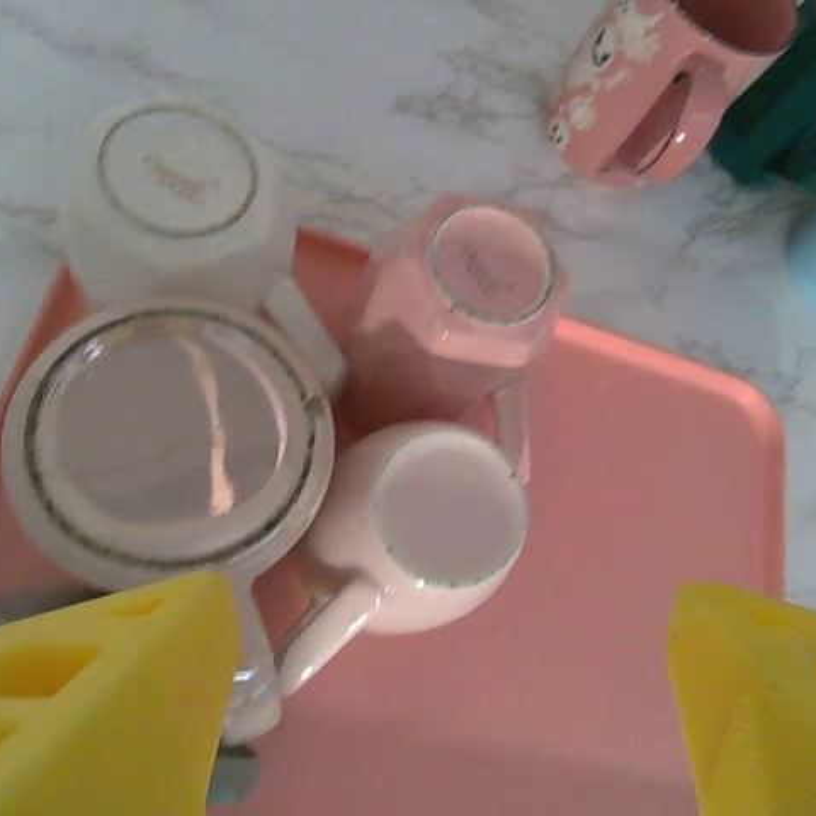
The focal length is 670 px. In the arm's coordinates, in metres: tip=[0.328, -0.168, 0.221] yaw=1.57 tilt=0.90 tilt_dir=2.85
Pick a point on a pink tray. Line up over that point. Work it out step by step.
Pink tray: pixel (531, 706)
Going straight down, the gripper lands at: (314, 624)
Gap right in the image ≈ 0.110 m
Gap up in the image ≈ -0.033 m
Image right, in the arm's axes = (cos(yaw), sin(yaw)) = (cos(1.57), sin(1.57)) = (0.001, 1.000)
Image up, in the arm's axes = (-sin(yaw), cos(yaw)) = (-1.000, 0.001)
Move = gap right × image right + gap up × image up = 0.110 × (0.001, 1.000) + (-0.033) × (-1.000, 0.001) = (0.033, 0.110) m
Goal = tip + move = (0.328, -0.168) + (0.033, 0.110) = (0.361, -0.058) m
Distance to move = √(0.033² + 0.110²) = 0.115 m
Lined up before the move (within 0.02 m)? 0.115 ≥ 0.02, so no
